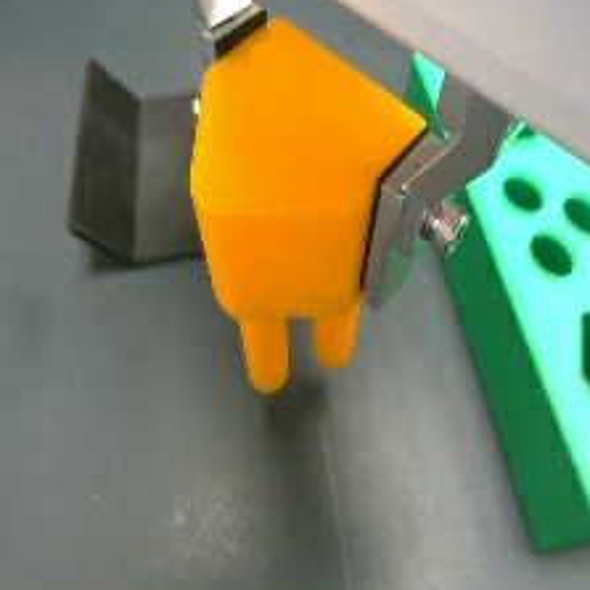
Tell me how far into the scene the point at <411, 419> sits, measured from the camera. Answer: 8.8 in
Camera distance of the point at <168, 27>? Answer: 14.5 in
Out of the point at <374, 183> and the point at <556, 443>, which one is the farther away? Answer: the point at <556, 443>
